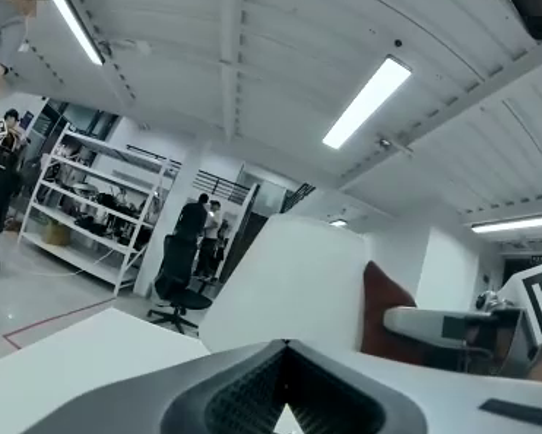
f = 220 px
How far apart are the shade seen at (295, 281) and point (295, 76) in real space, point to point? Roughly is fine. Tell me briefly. Around 8 feet, point to point.
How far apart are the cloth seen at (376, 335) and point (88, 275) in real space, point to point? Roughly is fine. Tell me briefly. Around 12 feet, point to point.
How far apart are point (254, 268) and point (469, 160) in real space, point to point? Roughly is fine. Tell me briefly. Around 10 feet, point to point.
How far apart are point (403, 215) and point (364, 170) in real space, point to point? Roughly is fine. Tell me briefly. Around 5 feet, point to point.
